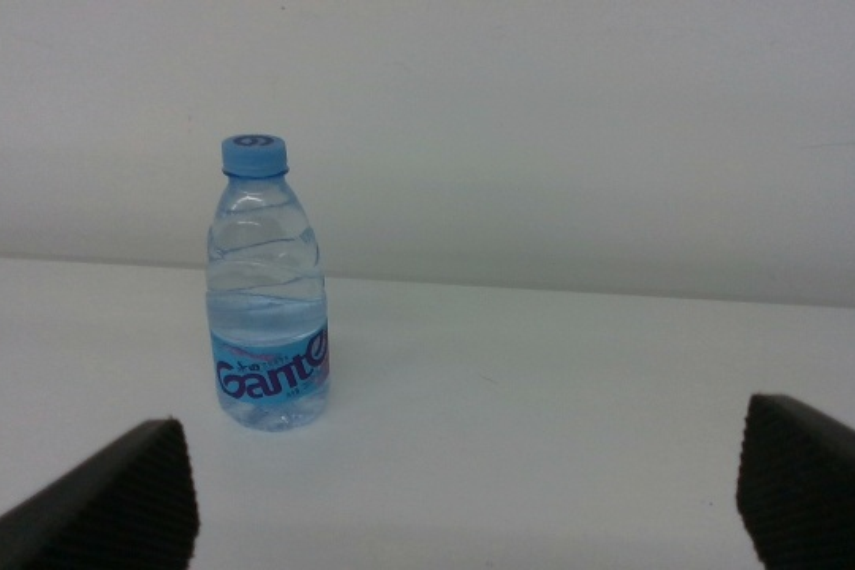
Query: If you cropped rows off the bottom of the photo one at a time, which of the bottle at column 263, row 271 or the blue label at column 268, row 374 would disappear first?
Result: the blue label
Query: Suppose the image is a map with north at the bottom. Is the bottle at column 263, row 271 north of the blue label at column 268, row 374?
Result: no
